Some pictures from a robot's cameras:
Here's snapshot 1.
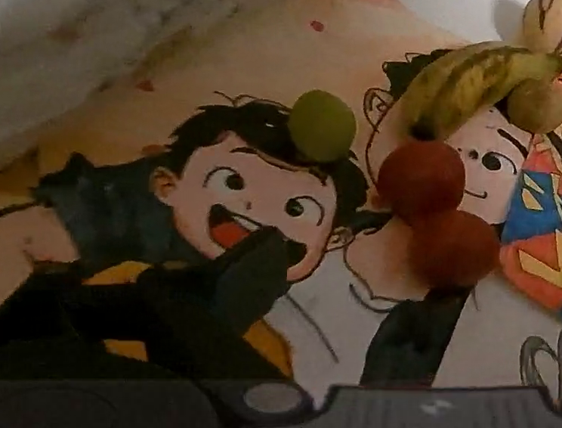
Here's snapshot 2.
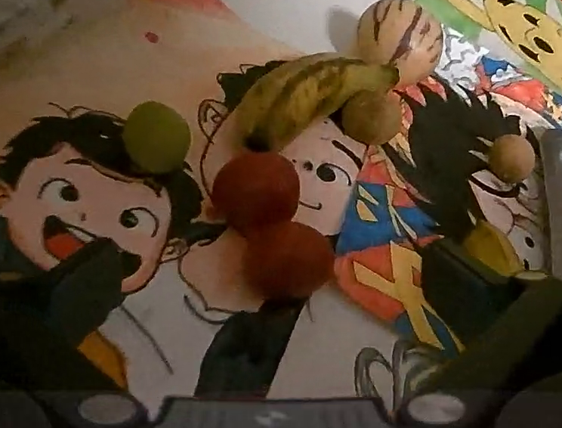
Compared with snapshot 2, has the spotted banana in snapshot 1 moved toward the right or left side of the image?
right
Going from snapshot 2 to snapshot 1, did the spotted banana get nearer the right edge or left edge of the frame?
right edge
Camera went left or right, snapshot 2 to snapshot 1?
left
